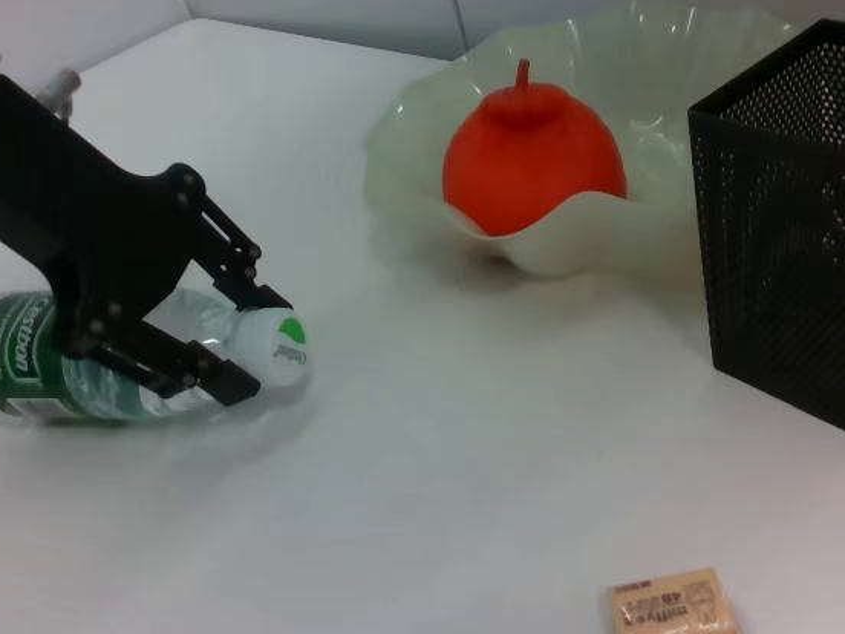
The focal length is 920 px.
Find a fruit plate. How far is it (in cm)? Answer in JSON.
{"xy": [640, 60], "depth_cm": 50.3}
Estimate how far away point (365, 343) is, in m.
0.43
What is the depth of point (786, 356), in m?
0.32
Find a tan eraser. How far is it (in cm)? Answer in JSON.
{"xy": [678, 604], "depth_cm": 26.7}
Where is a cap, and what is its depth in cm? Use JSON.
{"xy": [270, 349], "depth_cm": 38.6}
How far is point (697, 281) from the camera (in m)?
0.40
